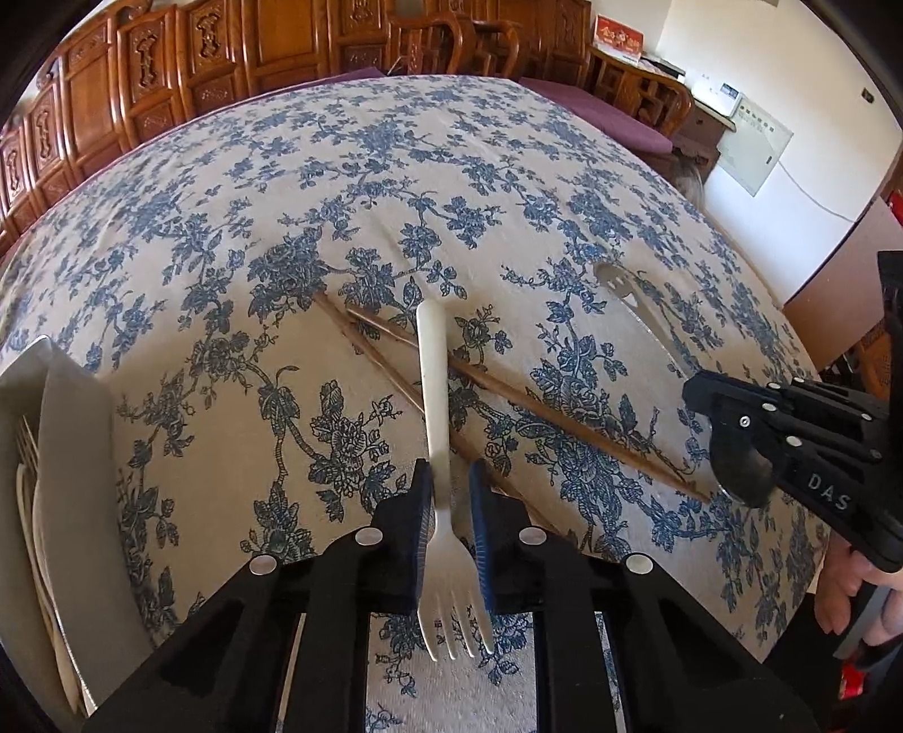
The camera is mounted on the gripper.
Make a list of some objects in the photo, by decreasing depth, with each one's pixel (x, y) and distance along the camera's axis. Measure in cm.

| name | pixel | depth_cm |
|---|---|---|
| purple seat cushion | [628, 131] | 69.2 |
| wooden chopstick | [464, 449] | 13.9 |

